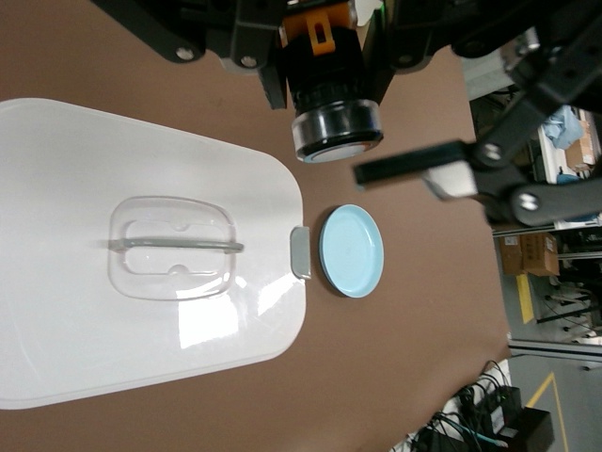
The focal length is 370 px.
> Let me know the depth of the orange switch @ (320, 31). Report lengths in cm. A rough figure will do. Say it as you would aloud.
twelve centimetres
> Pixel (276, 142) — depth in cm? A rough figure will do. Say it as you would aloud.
sixty-four centimetres
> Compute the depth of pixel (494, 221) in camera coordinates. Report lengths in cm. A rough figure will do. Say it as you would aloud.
seventeen centimetres
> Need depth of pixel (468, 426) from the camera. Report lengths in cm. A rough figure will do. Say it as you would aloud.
ninety centimetres
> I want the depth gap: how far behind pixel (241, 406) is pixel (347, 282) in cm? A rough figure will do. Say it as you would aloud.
seventeen centimetres
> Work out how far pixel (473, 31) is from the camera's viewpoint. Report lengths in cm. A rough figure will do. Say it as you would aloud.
ten centimetres
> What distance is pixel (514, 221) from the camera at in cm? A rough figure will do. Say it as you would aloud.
sixteen centimetres
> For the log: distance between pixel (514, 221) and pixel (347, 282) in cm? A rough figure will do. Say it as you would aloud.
fifty-five centimetres
